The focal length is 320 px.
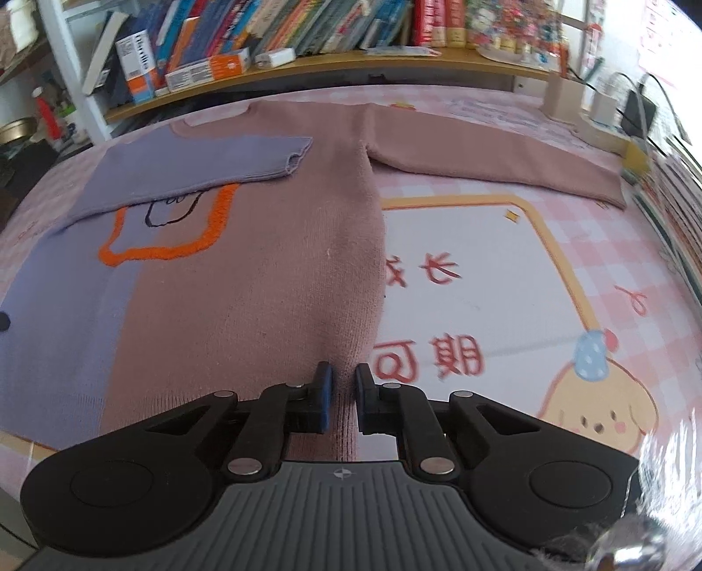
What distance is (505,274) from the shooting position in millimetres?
200

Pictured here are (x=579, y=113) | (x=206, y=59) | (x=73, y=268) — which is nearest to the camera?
(x=73, y=268)

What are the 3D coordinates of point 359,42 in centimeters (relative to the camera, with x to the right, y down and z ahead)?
(3.5, -44.1, 45.3)

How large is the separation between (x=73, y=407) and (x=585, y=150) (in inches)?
22.23

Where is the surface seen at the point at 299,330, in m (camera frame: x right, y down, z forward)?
(-0.020, 0.019, 0.163)

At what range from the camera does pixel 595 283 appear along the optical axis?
7.37 inches

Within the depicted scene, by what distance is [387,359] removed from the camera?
171mm

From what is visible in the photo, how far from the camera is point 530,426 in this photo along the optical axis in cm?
6.6

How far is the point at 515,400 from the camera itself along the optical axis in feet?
0.49

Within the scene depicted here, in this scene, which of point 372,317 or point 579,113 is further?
point 579,113

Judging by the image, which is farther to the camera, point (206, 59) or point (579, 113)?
point (206, 59)

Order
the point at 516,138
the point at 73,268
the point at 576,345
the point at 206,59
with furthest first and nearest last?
the point at 206,59 → the point at 516,138 → the point at 73,268 → the point at 576,345

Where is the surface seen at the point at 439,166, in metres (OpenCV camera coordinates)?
(0.091, -0.114, 0.270)

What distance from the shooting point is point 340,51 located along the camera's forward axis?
46.1 cm

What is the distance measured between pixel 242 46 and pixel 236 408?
2.003 feet

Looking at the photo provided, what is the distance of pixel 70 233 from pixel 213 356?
0.936 feet

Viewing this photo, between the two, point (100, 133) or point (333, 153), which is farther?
point (100, 133)

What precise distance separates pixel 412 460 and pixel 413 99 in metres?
0.46

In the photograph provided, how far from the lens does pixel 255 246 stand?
0.689 ft

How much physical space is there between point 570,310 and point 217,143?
372 millimetres

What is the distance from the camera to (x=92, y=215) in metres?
0.29

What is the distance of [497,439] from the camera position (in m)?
0.06

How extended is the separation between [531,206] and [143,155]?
444 mm
